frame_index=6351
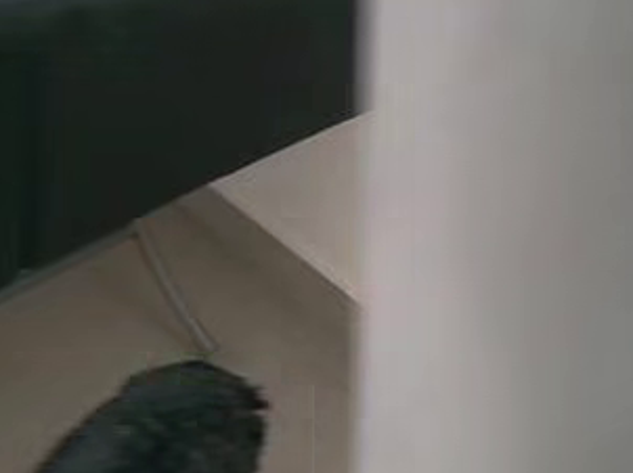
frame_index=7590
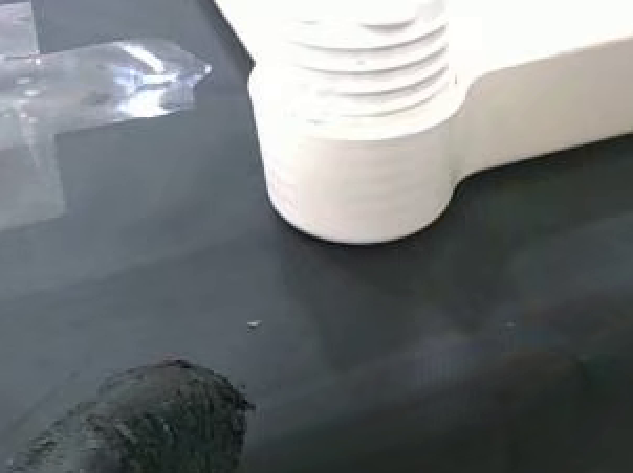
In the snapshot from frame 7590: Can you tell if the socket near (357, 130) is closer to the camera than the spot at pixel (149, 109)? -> yes
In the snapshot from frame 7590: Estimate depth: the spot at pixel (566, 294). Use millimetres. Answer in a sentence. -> The spot at pixel (566, 294) has a depth from the camera of 230 millimeters.
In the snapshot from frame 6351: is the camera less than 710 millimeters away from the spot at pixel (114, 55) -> yes
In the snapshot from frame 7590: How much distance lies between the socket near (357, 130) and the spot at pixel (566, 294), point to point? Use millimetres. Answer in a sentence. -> The vector from the socket near (357, 130) to the spot at pixel (566, 294) has a length of 73 millimeters.
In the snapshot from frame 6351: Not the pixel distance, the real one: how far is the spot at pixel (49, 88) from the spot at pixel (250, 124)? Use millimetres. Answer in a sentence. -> The spot at pixel (250, 124) lies at a distance from the spot at pixel (49, 88) of about 112 millimeters.
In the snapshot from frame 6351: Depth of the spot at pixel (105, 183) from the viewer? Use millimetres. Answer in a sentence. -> The camera is separated from the spot at pixel (105, 183) by 320 millimeters.
